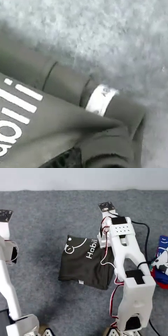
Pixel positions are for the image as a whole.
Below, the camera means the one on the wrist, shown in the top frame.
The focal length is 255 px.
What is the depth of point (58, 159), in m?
0.120
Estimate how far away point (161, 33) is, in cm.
14.0
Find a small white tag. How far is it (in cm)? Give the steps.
Pixel: (101, 98)
Opposite edges: (93, 112), (108, 87)
Apparent size = sqrt((108 - 93)^2 + (112 - 87)^2) = 29 px
Actual size ≈ 1.5 cm
Distance from the camera = focal length * actual size / apparent size = 255 * 1.5 / 29 = 13.2 cm
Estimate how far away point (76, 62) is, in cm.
14.3
